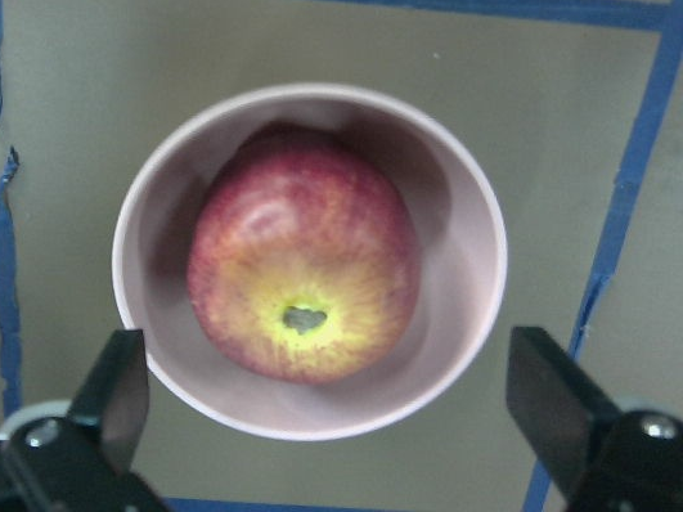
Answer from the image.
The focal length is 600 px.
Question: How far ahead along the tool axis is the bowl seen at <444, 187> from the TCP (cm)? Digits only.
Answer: 5.8

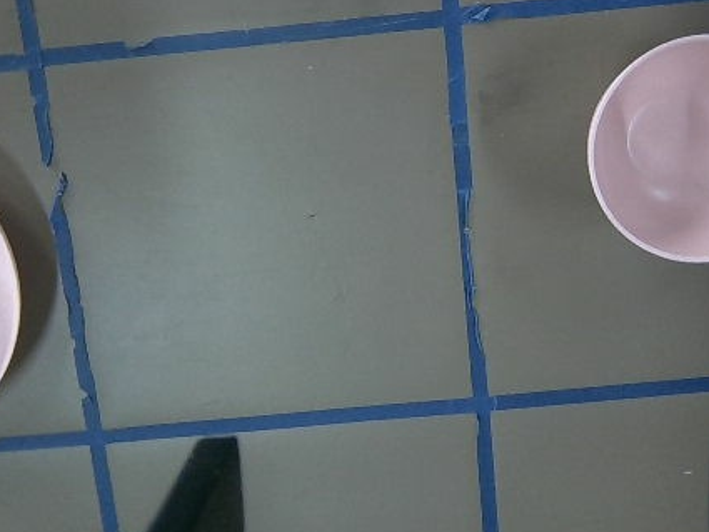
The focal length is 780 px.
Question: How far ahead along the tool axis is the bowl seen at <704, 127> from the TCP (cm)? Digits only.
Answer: 29.6

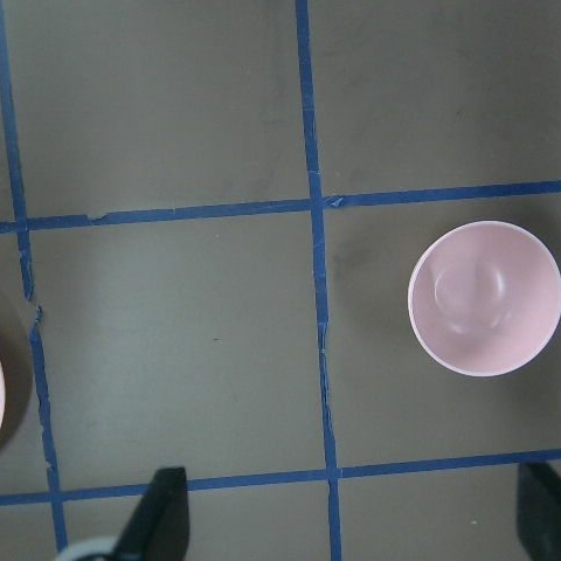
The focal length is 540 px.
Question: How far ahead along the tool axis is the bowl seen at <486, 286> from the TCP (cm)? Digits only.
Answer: 30.5

